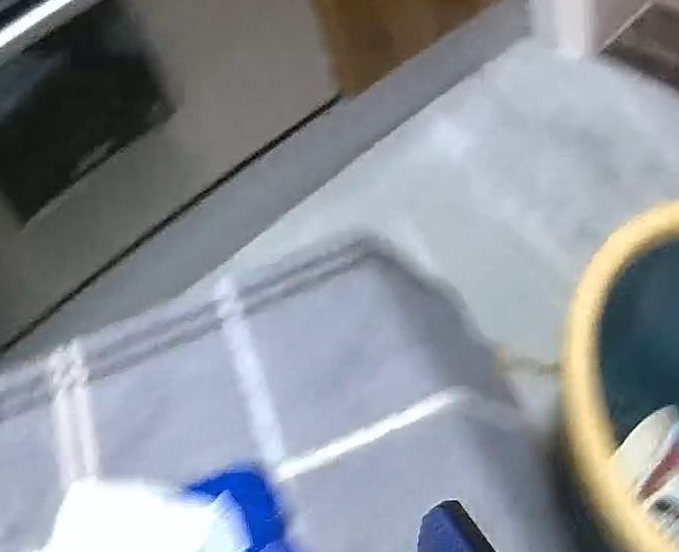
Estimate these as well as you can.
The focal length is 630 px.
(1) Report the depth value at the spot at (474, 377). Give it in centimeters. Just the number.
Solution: 38.3
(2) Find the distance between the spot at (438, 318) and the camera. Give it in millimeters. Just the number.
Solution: 419
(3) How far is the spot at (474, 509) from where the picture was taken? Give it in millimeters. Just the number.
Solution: 303
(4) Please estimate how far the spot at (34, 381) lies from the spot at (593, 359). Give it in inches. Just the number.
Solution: 14.2
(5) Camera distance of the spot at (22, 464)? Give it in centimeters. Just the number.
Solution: 35.8
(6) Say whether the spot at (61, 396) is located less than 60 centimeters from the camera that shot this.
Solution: yes
